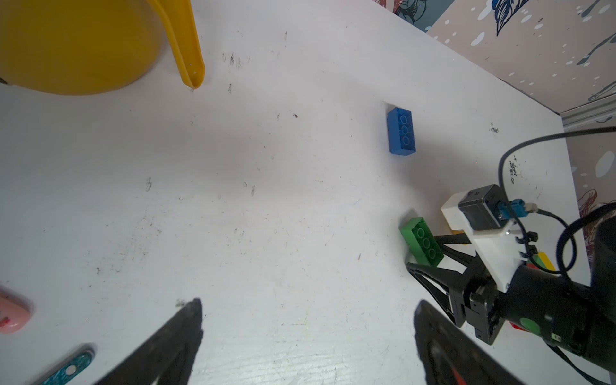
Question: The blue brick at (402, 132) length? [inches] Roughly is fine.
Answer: Around 3 inches, longest side.

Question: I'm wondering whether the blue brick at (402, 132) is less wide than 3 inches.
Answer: Yep

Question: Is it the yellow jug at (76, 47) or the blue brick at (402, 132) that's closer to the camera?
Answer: The yellow jug is closer.

